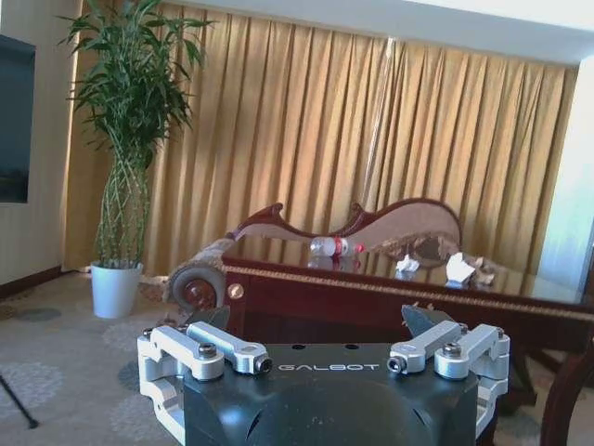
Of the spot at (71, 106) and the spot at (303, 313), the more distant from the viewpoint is the spot at (71, 106).
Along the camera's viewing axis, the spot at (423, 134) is 3.13 m out.
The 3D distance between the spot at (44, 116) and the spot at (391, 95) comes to 2.69 m.
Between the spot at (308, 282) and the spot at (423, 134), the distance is 2.53 m.
